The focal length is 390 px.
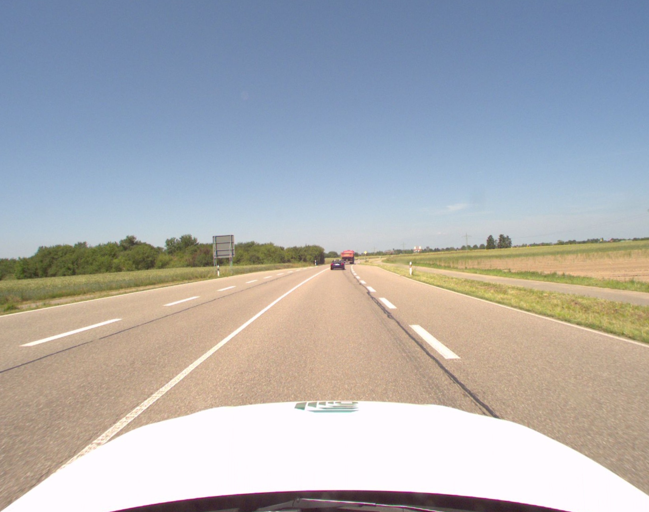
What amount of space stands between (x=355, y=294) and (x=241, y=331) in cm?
880

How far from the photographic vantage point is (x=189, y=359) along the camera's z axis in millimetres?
5974

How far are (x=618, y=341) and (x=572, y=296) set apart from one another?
723 centimetres

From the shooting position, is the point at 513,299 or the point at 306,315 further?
the point at 513,299

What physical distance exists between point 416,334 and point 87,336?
6.69 metres

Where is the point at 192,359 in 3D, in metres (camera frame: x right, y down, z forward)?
(-2.04, 1.56, 5.99)

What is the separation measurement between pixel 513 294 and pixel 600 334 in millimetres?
9122

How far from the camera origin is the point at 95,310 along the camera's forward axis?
1201cm

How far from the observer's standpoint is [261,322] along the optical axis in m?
9.35

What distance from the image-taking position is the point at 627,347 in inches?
257

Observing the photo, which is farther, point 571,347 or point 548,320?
point 548,320

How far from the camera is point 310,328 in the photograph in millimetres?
8488

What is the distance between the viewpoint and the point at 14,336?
7.91 metres

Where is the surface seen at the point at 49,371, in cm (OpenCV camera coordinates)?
(-384, 160, 541)

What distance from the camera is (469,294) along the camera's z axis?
52.3 feet

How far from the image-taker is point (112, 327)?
8.96 meters

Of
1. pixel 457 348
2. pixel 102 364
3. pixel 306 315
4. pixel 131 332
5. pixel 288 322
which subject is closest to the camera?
pixel 102 364

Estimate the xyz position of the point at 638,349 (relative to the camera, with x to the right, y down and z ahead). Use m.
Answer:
(5.07, 1.49, 6.34)

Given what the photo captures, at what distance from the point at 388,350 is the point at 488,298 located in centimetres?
921

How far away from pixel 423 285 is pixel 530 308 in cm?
1041

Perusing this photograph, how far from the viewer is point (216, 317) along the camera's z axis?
1030 cm

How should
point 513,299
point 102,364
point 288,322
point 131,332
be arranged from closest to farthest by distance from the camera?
point 102,364, point 131,332, point 288,322, point 513,299

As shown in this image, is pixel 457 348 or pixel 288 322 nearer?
pixel 457 348
